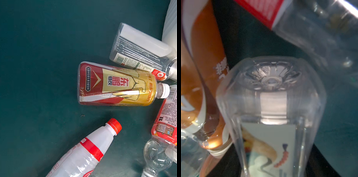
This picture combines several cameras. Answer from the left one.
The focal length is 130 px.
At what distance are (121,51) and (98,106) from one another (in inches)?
4.45

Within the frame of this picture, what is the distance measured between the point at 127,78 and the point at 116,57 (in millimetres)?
53

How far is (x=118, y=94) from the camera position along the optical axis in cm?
21.8

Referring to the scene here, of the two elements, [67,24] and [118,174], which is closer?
[118,174]

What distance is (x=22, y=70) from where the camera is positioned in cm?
28.7

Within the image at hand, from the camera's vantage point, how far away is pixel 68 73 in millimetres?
287

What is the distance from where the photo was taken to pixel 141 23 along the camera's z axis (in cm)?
31.2

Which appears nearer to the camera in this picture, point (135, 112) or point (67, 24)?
point (135, 112)

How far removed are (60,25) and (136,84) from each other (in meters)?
0.196

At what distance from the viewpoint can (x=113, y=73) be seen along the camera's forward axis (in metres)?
0.222

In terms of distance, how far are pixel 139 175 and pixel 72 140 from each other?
6.29 inches

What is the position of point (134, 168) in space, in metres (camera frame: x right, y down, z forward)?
(0.097, 0.162, 0.250)

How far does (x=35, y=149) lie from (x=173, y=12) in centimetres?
36.9

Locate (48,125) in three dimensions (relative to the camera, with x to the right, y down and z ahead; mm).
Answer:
(-72, 66, 268)

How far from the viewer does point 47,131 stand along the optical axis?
0.266m

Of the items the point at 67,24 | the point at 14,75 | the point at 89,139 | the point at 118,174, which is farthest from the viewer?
the point at 67,24

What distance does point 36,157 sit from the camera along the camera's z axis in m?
0.257

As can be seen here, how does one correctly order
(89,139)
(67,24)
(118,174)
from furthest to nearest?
(67,24) → (118,174) → (89,139)

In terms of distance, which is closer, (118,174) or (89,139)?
(89,139)

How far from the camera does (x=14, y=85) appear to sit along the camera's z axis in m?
0.281

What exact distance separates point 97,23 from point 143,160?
301 mm

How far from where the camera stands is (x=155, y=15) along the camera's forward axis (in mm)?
317

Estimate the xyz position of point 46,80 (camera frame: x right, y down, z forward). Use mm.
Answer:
(-75, -13, 284)
